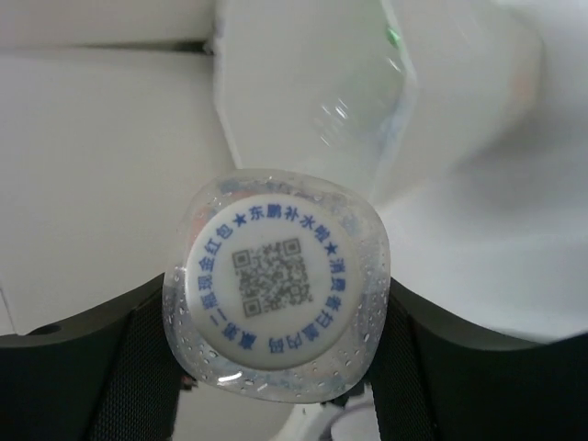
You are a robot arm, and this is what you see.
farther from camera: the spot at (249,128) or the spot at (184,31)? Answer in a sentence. The spot at (184,31), it's more distant.
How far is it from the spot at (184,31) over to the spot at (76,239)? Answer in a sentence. I get 52.7 cm.
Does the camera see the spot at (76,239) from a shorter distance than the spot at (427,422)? no
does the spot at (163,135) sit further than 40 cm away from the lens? yes
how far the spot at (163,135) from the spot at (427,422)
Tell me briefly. About 88.5 cm.
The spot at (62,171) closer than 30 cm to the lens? no
